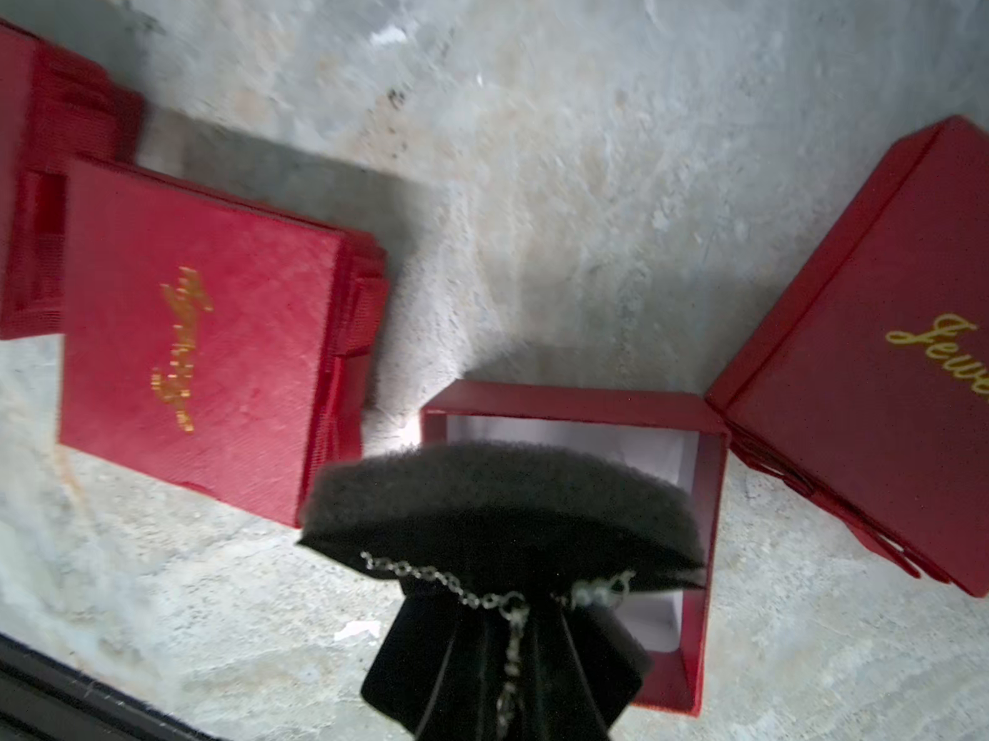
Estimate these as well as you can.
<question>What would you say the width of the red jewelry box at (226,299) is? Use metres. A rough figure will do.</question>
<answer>0.09 metres</answer>
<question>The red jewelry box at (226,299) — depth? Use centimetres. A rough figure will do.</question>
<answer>12 centimetres</answer>
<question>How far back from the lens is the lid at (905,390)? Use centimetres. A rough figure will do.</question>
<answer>11 centimetres</answer>
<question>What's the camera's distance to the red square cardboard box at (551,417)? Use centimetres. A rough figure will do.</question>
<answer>12 centimetres</answer>
